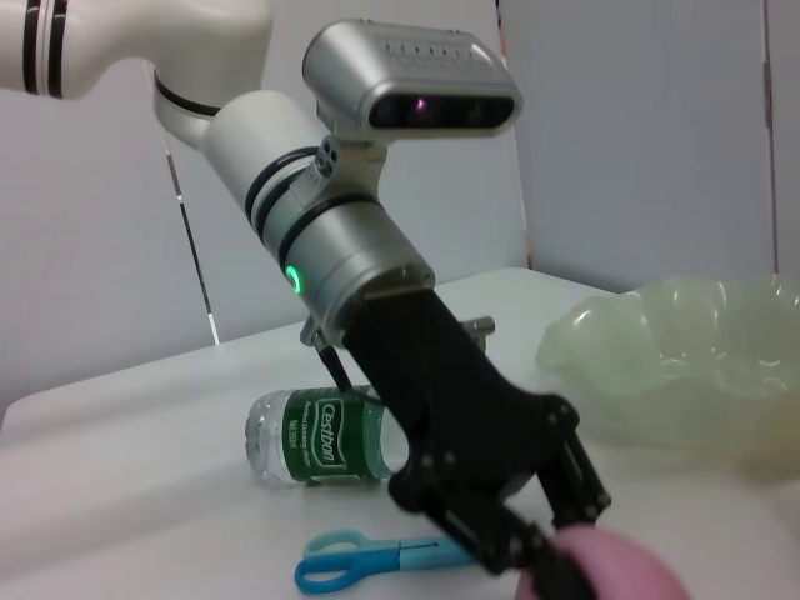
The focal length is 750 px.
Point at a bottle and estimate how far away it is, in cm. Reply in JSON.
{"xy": [331, 434], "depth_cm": 46.6}
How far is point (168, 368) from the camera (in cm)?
80.7
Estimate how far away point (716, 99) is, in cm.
61.0
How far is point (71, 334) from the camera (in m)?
0.824
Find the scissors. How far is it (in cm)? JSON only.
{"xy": [370, 556], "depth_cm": 39.9}
